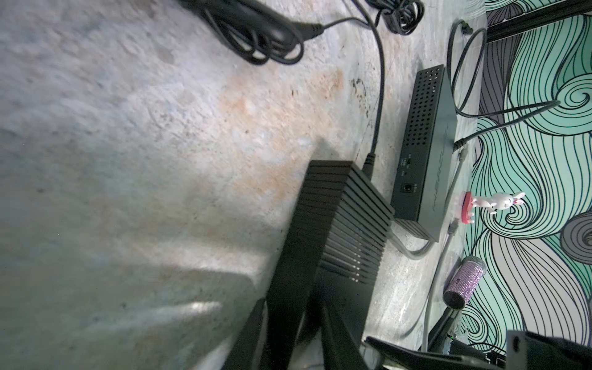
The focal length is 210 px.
The vented black box at (336, 239) — how far ahead of the fingertips along the approach axis, in cm? -> 1.6 cm
Camera view: the vented black box at (336, 239) left or right of the gripper? -> Right
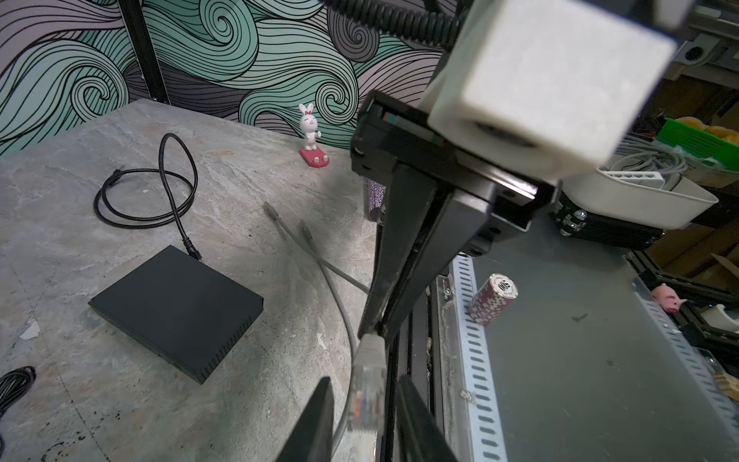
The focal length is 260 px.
The vented black box at (186, 312) — how far ahead of the fingertips along the approach axis, in cm? -> 17.7 cm
Camera view: the vented black box at (186, 312) left or right of the gripper? -> Left
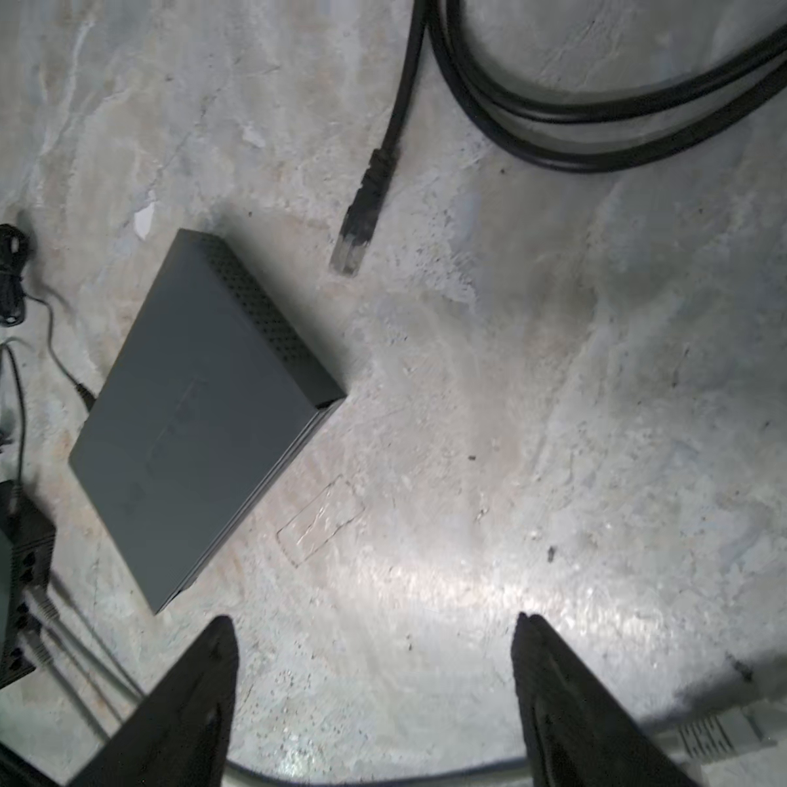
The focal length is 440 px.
The dark-grey switch box at (218, 395) — how far ahead of the fingertips along the approach axis, in cm? -> 11.1 cm
Camera view: the dark-grey switch box at (218, 395) left or right of the gripper? -> Left
